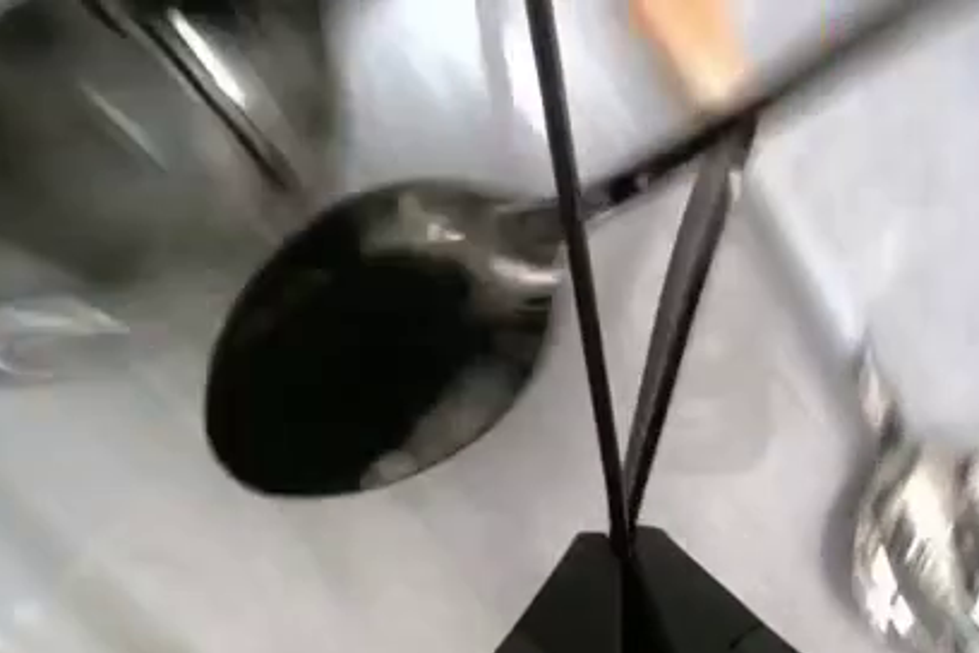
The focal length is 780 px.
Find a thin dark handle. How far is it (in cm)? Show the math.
Pixel: (713, 193)
Edge pixels: (626, 477), (730, 140)
Size in the image = √((730 − 626)² + (477 − 140)²) = 353 px
Physical size ≈ 5.7 cm
Distance from the camera = focal length × physical size ÷ size in the image = 780 × 5.7 ÷ 353 = 12.6 cm
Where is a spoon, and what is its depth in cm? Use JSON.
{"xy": [975, 589], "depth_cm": 15.0}
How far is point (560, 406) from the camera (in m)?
0.131
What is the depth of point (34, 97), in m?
0.110
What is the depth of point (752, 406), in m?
0.135
